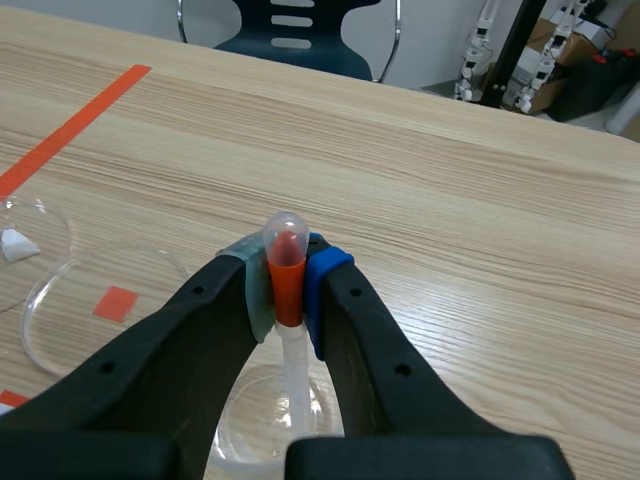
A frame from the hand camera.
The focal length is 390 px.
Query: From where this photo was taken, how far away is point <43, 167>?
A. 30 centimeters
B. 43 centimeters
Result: A.
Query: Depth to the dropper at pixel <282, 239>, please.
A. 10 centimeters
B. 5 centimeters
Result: A.
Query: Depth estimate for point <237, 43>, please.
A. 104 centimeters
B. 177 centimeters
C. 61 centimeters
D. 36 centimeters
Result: A.
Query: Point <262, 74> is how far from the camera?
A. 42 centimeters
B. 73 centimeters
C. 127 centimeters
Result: A.
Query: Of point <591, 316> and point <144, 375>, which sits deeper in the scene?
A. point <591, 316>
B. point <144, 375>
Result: A.
